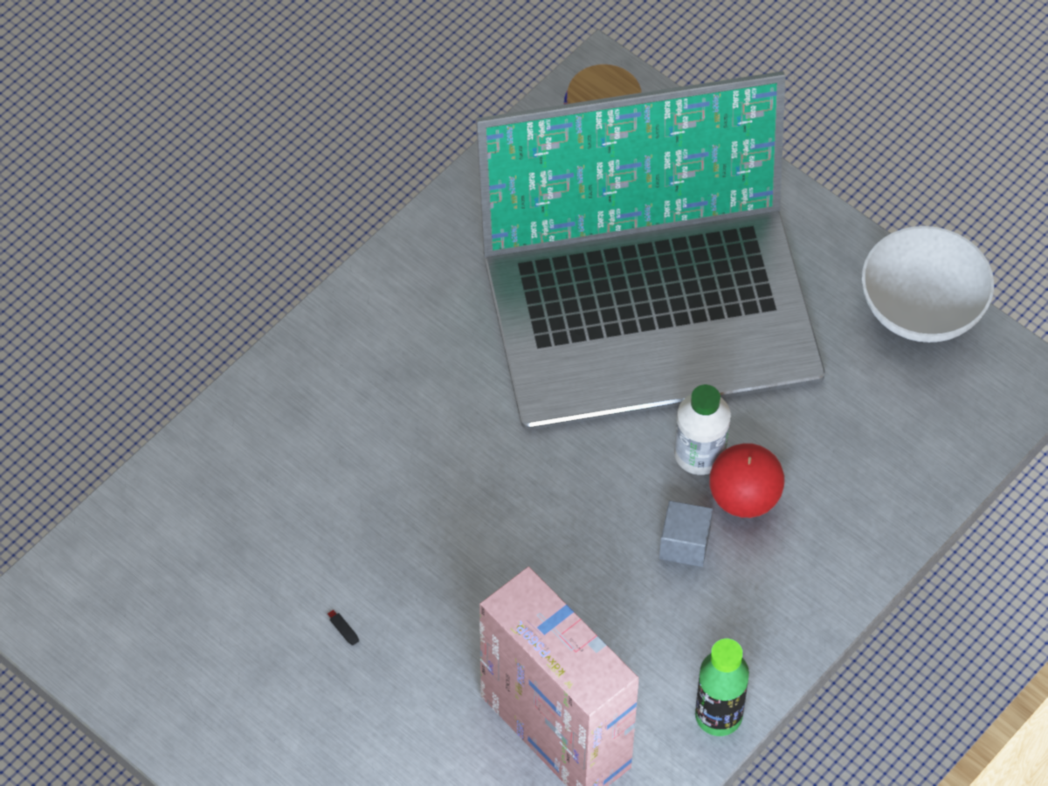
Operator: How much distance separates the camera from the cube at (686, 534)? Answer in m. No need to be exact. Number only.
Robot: 3.4
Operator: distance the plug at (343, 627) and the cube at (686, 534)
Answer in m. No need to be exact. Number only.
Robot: 0.4
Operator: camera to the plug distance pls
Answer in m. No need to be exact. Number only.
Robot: 3.4
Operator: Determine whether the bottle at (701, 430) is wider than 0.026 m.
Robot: yes
